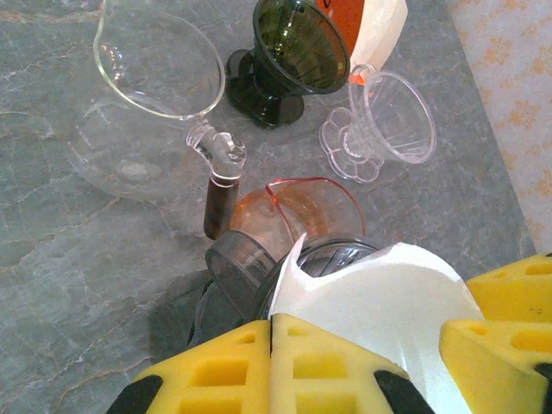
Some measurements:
Along the gripper's pointing direction, the coffee filter at (379, 293) lies ahead of the fingertips by 1.0 inches.
Measured against the claw, the coffee filter at (379, 293) lies right.
